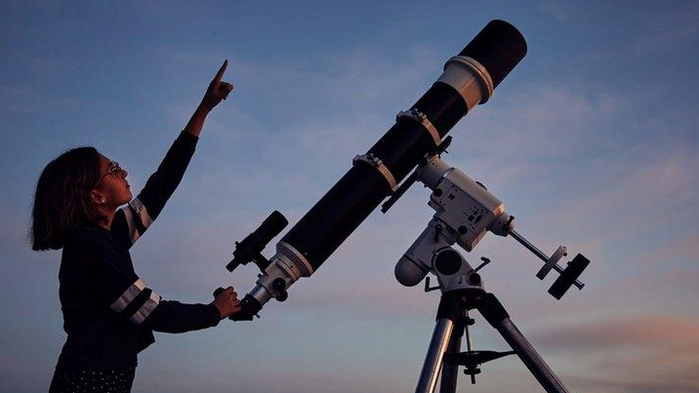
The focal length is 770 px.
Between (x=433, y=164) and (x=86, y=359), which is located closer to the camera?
(x=86, y=359)

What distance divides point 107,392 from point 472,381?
2.12 meters

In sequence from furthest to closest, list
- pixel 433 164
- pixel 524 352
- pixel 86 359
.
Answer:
pixel 433 164, pixel 524 352, pixel 86 359

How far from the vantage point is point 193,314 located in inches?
140

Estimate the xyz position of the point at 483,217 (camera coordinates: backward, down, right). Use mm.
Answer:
(-4943, 137, 852)

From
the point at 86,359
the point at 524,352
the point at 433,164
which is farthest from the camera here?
the point at 433,164

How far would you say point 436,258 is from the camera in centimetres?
480

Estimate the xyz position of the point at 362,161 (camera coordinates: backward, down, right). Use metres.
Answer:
(-5.21, -0.24, 0.09)

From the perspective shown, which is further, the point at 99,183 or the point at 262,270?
the point at 262,270

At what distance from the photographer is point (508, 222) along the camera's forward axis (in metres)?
4.96

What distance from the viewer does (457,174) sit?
512 cm

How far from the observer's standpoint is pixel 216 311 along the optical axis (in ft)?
11.9

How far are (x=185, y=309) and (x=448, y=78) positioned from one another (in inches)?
109

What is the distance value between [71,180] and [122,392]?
1064 mm

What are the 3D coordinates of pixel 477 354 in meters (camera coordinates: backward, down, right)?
(-4.47, 0.91, 0.74)

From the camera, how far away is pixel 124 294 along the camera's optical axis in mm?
3494

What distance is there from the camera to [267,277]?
487 cm

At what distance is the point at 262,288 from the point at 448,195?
1.33 metres

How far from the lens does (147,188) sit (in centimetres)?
449

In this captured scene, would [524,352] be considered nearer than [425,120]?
Yes

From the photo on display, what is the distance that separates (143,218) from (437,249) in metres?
1.83

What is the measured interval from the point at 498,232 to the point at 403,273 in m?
0.68

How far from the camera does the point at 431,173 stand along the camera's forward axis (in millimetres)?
5203
